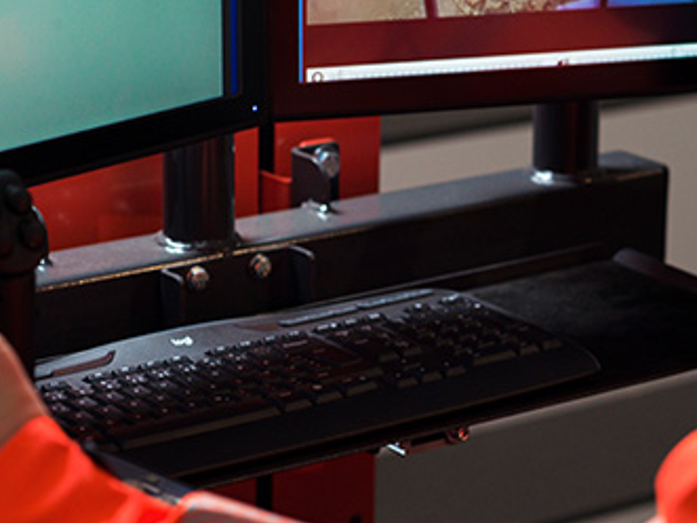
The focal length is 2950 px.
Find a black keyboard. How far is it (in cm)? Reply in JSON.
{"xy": [302, 378], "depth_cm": 182.9}
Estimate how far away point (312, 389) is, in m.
1.811
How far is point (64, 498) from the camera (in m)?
1.431
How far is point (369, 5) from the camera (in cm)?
195.0
